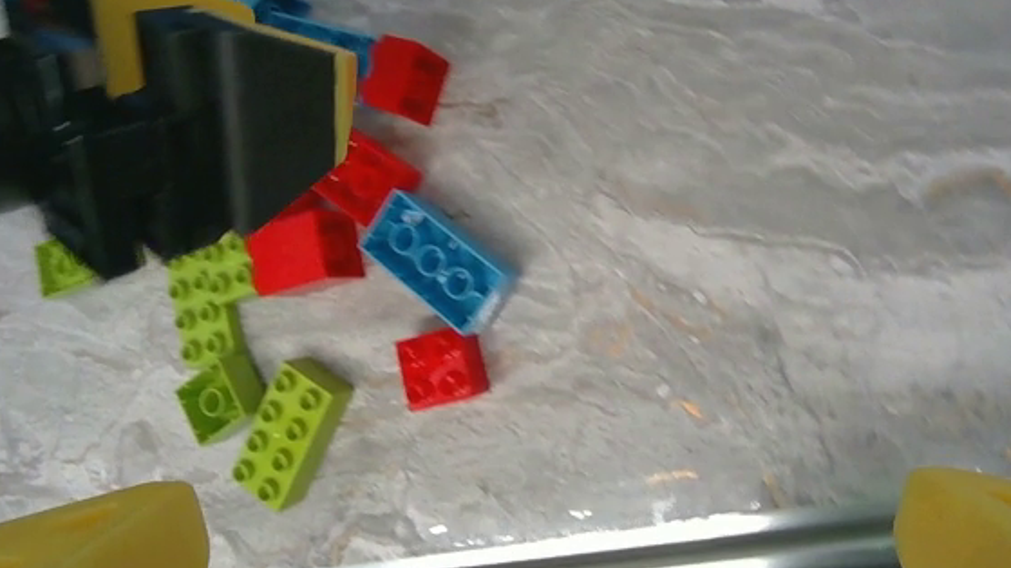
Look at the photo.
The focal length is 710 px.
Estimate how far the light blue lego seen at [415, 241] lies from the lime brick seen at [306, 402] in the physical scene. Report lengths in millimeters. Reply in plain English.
Straight line: 91 millimetres.
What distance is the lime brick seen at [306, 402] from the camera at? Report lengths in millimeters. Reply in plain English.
Approximately 321 millimetres.
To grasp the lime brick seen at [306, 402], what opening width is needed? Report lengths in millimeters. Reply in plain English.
34 millimetres or so.
